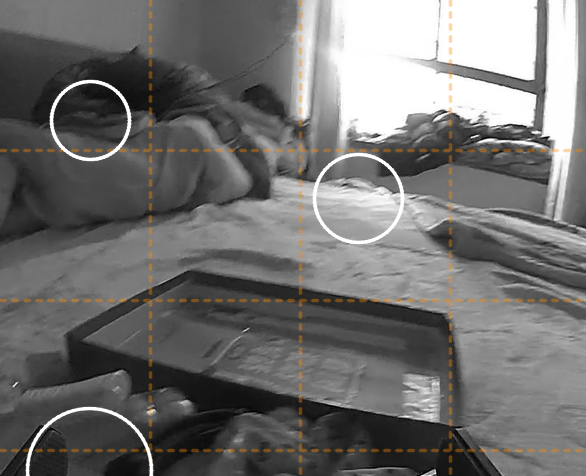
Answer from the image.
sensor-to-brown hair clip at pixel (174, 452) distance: 9.3 inches
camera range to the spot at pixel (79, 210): 32.7 inches
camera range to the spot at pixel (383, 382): 14.8 inches
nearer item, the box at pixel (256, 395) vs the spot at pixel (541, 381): the box at pixel (256, 395)
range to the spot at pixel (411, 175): 113.0 inches
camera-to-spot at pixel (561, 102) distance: 102.3 inches
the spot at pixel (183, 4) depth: 106.1 inches
